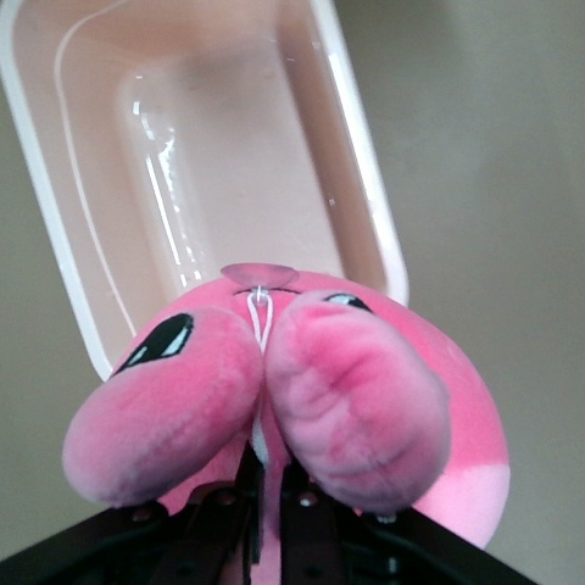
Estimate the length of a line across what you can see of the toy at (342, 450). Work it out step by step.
Real span ~ 12.0 cm
Endpoints: (132, 345), (495, 527)
Span in the image = sqrt((495 - 132)**2 + (527 - 345)**2) = 406 px
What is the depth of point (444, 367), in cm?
15.5
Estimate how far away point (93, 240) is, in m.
0.366
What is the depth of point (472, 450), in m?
0.145
